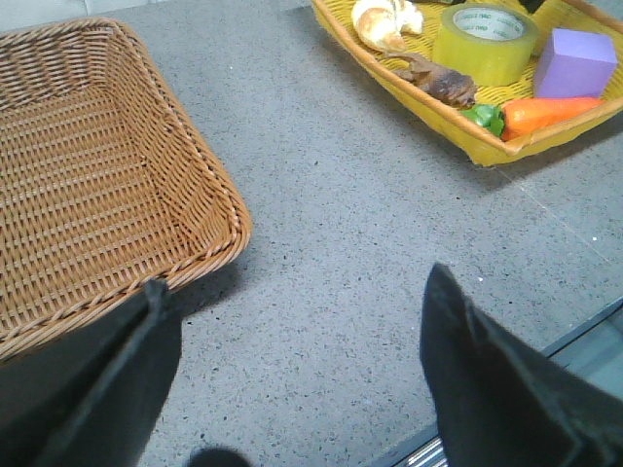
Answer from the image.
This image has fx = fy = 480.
measured distance the surface at [1, 143] to the surface at [594, 22]: 640 millimetres
the surface at [398, 442] depth (from camera): 294 millimetres
less depth (the surface at [139, 274] vs the surface at [594, 22]): the surface at [139, 274]
farther from camera (the surface at [197, 288] vs the surface at [1, 143]): the surface at [1, 143]
camera-to-surface at [416, 61] distance: 532 millimetres
distance camera to the surface at [138, 103]: 441 millimetres
